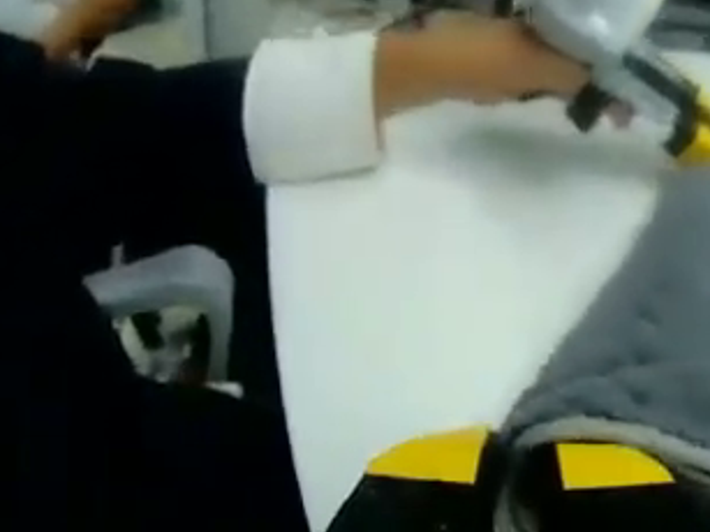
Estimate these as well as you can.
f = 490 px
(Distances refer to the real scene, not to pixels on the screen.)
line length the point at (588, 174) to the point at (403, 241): 15.7 cm
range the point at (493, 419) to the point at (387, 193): 17.9 cm
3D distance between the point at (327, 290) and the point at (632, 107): 22.5 cm
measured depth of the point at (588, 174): 31.6 cm
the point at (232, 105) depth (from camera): 34.1 cm
